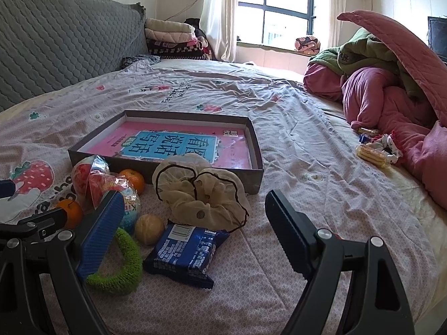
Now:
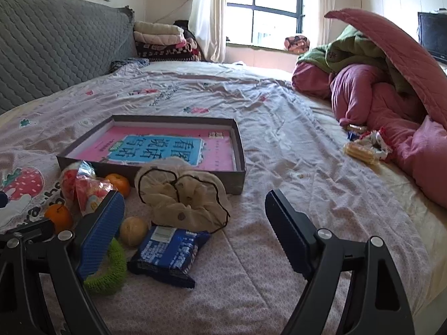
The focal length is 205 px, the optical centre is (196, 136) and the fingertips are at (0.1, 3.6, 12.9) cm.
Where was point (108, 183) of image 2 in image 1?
[123, 179]
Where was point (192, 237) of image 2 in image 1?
[211, 236]
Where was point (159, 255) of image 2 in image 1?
[177, 254]
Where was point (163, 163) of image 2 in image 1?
[181, 159]
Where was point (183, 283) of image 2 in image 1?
[201, 283]
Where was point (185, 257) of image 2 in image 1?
[204, 257]
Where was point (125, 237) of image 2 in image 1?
[141, 235]
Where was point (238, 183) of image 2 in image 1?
[255, 182]
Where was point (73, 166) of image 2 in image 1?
[87, 160]
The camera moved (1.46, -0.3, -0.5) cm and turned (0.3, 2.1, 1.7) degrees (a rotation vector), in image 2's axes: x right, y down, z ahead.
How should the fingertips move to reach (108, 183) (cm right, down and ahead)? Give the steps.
Same point in image 1: (123, 179)
Lens distortion: small
Corrected for the turn = (123, 179) rotated by (-0.3, -2.1, -1.7) degrees = (116, 183)
Parallax in x = 116 - 108 = 8 px, too small to triangulate
Estimated depth ≈ 22.2 cm
Right of the camera ≈ -10.4 cm
Down from the camera ≈ 5.5 cm
From the fingertips = (right, down, depth) - fingertips = (-10.4, 5.5, 22.2) - (0.1, 3.6, 12.9) = (-10.5, 1.9, 9.3) cm
Between the fingers? no
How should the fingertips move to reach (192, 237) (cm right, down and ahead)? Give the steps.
Same point in image 1: (211, 236)
Lens distortion: too large to triangulate
Estimated depth ≈ 18.3 cm
Right of the camera ≈ -0.4 cm
Down from the camera ≈ 9.8 cm
From the fingertips = (right, down, depth) - fingertips = (-0.4, 9.8, 18.3) - (0.1, 3.6, 12.9) = (-0.5, 6.2, 5.4) cm
Between the fingers? no
